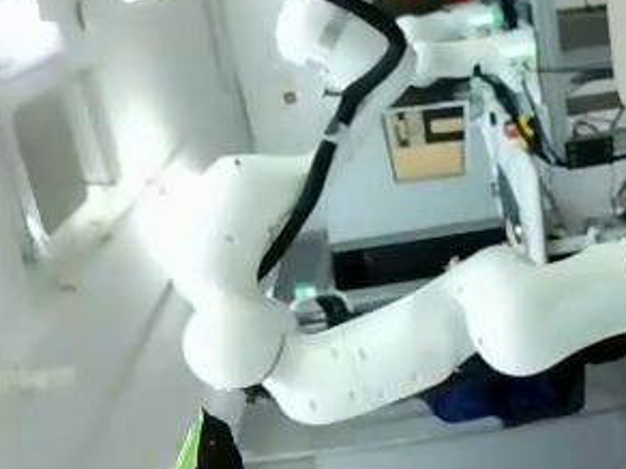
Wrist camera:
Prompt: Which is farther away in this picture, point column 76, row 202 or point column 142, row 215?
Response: Point column 142, row 215.

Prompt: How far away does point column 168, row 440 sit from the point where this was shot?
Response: 371 cm.

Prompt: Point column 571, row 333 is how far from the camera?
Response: 83 cm.

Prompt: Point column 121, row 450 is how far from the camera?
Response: 318 cm.

